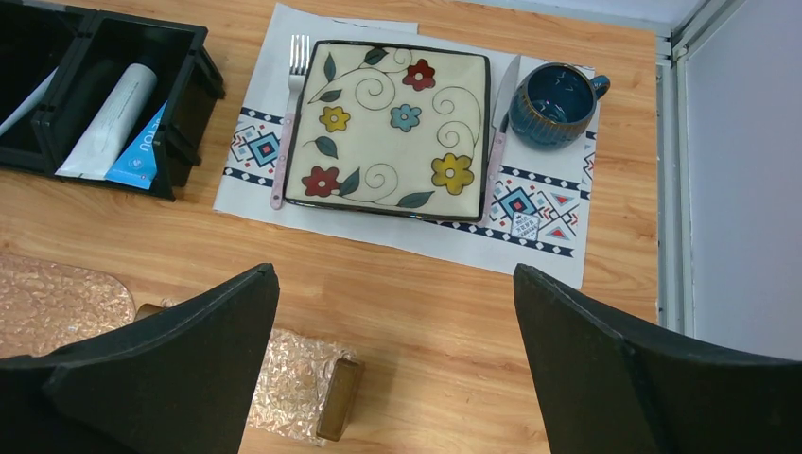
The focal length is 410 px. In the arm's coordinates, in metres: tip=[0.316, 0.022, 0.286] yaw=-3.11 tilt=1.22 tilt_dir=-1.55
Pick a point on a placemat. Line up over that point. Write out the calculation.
Placemat: at (559, 235)
Spot straight below the gripper: (386, 335)
Offset right in the picture: about 0.185 m
Offset up in the picture: about 0.102 m
Picture right, in the arm's axes = (cos(yaw), sin(yaw)) = (cos(-3.11), sin(-3.11)) = (-1.000, -0.032)
Picture up, in the arm's axes = (-sin(yaw), cos(yaw)) = (0.032, -1.000)
Move = offset right * picture right + offset up * picture up = 0.185 * (-1.000, -0.032) + 0.102 * (0.032, -1.000) = (-0.182, -0.108) m
New position = tip + move = (0.316, 0.022) + (-0.182, -0.108) = (0.134, -0.086) m
Length of the move = sqrt((-0.182)^2 + (-0.108)^2) = 0.212 m
Lined up before moving (within 0.02 m)? 0.212 >= 0.02, so no
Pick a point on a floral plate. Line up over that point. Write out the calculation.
Floral plate: at (392, 123)
Spot straight below the gripper: (386, 335)
Offset right in the picture: about 0.006 m
Offset up in the picture: about 0.232 m
Picture right, in the arm's axes = (cos(yaw), sin(yaw)) = (cos(-3.11), sin(-3.11)) = (-1.000, -0.032)
Picture up, in the arm's axes = (-sin(yaw), cos(yaw)) = (0.032, -1.000)
Move = offset right * picture right + offset up * picture up = 0.006 * (-1.000, -0.032) + 0.232 * (0.032, -1.000) = (0.001, -0.232) m
New position = tip + move = (0.316, 0.022) + (0.001, -0.232) = (0.317, -0.210) m
Length of the move = sqrt(0.001^2 + (-0.232)^2) = 0.232 m
Lined up before moving (within 0.02 m)? 0.232 >= 0.02, so no
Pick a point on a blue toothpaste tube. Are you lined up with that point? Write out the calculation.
Blue toothpaste tube: at (142, 150)
Spot straight below the gripper: (386, 335)
Offset right in the picture: about -0.249 m
Offset up in the picture: about 0.177 m
Picture right, in the arm's axes = (cos(yaw), sin(yaw)) = (cos(-3.11), sin(-3.11)) = (-1.000, -0.032)
Picture up, in the arm's axes = (-sin(yaw), cos(yaw)) = (0.032, -1.000)
Move = offset right * picture right + offset up * picture up = -0.249 * (-1.000, -0.032) + 0.177 * (0.032, -1.000) = (0.255, -0.169) m
New position = tip + move = (0.316, 0.022) + (0.255, -0.169) = (0.571, -0.147) m
Length of the move = sqrt(0.255^2 + (-0.169)^2) = 0.306 m
Lined up (within 0.02 m)? 0.306 >= 0.02, so no
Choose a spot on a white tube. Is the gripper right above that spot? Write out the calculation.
White tube: at (109, 119)
Spot straight below the gripper: (386, 335)
Offset right in the picture: about -0.290 m
Offset up in the picture: about 0.213 m
Picture right, in the arm's axes = (cos(yaw), sin(yaw)) = (cos(-3.11), sin(-3.11)) = (-1.000, -0.032)
Picture up, in the arm's axes = (-sin(yaw), cos(yaw)) = (0.032, -1.000)
Move = offset right * picture right + offset up * picture up = -0.290 * (-1.000, -0.032) + 0.213 * (0.032, -1.000) = (0.297, -0.204) m
New position = tip + move = (0.316, 0.022) + (0.297, -0.204) = (0.613, -0.182) m
Length of the move = sqrt(0.297^2 + (-0.204)^2) = 0.360 m
Lined up (within 0.02 m)? 0.360 >= 0.02, so no
